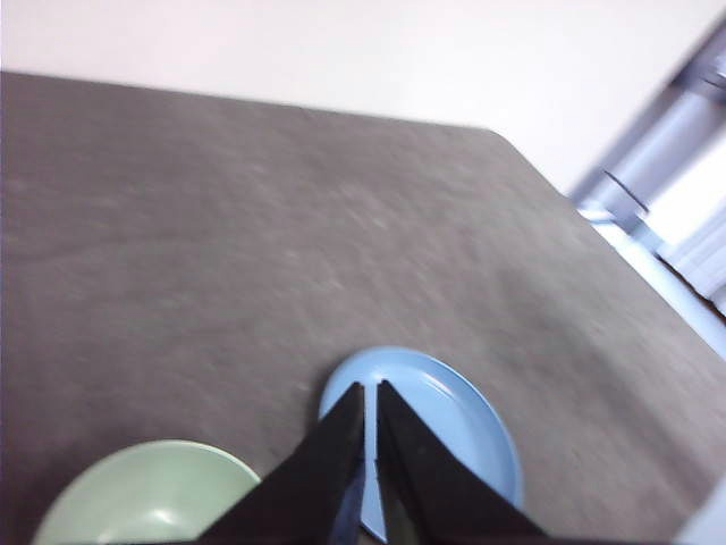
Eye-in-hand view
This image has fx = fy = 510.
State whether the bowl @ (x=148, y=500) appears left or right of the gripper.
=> left
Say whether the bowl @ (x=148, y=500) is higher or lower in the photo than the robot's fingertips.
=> lower
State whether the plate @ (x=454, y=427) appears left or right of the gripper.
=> right
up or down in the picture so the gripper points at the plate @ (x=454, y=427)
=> down
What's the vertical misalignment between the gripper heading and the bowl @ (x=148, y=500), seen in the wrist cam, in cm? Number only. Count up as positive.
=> -19.3
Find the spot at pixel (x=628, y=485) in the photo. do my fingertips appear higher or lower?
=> higher
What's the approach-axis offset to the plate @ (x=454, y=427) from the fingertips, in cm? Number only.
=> 32.8
